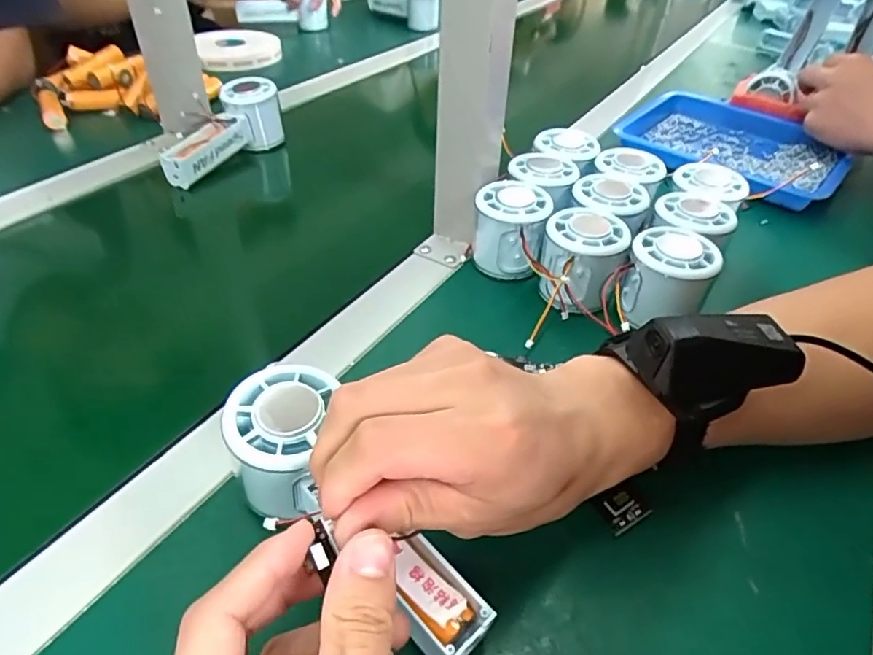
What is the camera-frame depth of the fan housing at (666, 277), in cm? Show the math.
Edge pixels: (624, 275), (718, 275)
True size across the view ≈ 6.5 cm
Size in the image = 718 - 624 = 94 px
Focal length ≈ 560 px
Distance from the camera = focal length × true size / size in the image = 560 × 6.5 / 94 = 38.7 cm
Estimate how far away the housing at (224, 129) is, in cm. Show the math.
Edge pixels: (159, 159), (279, 102)
True size across the view ≈ 13.5 cm
Size in the image = √((279 - 159)² + (159 - 102)²) = 133 px
Distance from the camera = focal length × true size / size in the image = 560 × 13.5 / 133 = 56.8 cm
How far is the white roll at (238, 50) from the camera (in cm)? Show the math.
Edge pixels: (197, 52), (281, 48)
True size across the view ≈ 12.2 cm
Size in the image = √((281 - 197)² + (52 - 48)²) = 84 px
Distance from the camera = focal length × true size / size in the image = 560 × 12.2 / 84 = 81.3 cm
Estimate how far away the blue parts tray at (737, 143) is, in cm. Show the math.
Edge pixels: (628, 115), (839, 187)
True size across the view ≈ 24.6 cm
Size in the image = √((839 - 628)² + (187 - 115)²) = 223 px
Distance from the camera = focal length × true size / size in the image = 560 × 24.6 / 223 = 61.8 cm
